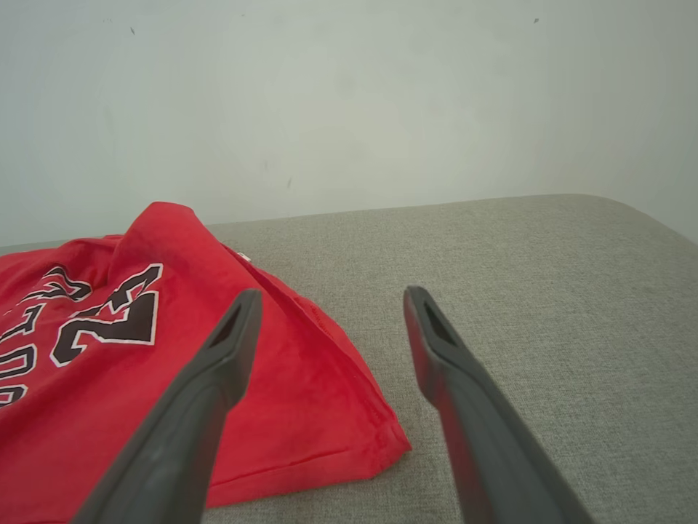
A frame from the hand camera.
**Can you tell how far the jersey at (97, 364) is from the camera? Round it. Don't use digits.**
Twenty-one centimetres

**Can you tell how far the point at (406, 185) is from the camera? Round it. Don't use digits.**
Fifty-seven centimetres

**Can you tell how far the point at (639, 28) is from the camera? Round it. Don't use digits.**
Forty-five centimetres

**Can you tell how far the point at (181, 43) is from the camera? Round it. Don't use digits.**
Forty-seven centimetres

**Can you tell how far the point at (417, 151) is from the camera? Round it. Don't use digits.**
Fifty-four centimetres

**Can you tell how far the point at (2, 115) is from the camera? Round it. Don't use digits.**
Fifty-one centimetres

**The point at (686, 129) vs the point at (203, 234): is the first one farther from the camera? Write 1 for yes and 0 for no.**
1

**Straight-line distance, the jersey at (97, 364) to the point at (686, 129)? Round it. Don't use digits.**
Seventy-seven centimetres

